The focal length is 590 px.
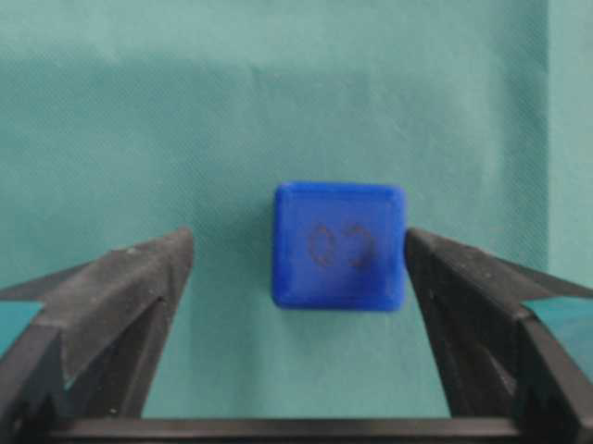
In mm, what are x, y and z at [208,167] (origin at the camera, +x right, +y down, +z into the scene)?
(-28, -18, 209)

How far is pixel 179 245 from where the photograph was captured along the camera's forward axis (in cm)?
15.2

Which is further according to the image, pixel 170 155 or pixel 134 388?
pixel 170 155

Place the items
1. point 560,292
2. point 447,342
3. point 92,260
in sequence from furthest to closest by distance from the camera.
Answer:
point 92,260, point 447,342, point 560,292

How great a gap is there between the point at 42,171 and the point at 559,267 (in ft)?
0.607

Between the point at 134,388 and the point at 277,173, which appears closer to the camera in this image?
the point at 134,388

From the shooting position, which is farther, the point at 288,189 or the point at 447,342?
the point at 288,189

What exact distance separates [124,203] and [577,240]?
0.526 ft

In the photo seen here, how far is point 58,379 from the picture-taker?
90 mm

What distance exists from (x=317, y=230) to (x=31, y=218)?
0.105 metres

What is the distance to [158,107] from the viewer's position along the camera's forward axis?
210 millimetres

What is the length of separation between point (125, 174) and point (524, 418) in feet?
0.508

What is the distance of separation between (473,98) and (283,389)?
0.123m

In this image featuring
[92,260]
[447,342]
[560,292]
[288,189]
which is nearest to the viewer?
[560,292]

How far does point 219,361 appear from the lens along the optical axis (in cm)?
20.0

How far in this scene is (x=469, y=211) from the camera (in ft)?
0.685

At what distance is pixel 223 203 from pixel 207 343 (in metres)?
0.049

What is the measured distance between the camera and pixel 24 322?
9.2 cm

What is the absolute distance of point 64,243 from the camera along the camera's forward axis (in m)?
0.204

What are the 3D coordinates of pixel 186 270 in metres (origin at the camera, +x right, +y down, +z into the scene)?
(-0.027, 0.014, 0.163)

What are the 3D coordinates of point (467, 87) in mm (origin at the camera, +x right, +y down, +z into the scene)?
(66, -48, 213)

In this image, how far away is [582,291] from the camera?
0.355ft

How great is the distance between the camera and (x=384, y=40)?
0.214m
